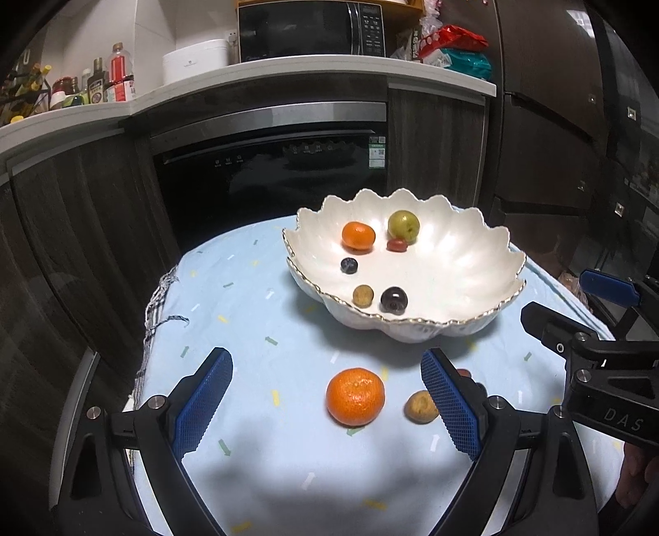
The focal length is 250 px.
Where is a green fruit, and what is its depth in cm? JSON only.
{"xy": [403, 226], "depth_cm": 34.0}
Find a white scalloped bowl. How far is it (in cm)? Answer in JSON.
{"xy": [458, 274], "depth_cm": 30.0}
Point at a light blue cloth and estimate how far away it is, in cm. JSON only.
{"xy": [293, 475], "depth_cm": 13.9}
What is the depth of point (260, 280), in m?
0.32
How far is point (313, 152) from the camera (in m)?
0.55
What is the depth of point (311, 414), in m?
0.18
